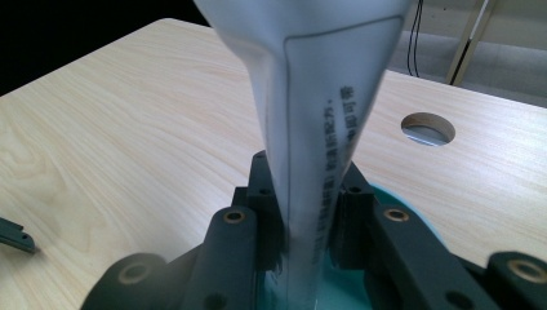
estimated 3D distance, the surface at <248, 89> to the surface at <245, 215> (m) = 0.311
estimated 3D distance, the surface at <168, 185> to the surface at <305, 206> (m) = 0.228
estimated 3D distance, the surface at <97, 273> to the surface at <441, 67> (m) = 1.488
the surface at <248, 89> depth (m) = 0.366
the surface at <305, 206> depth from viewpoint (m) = 0.071
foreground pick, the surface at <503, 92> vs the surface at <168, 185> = surface at <168, 185>
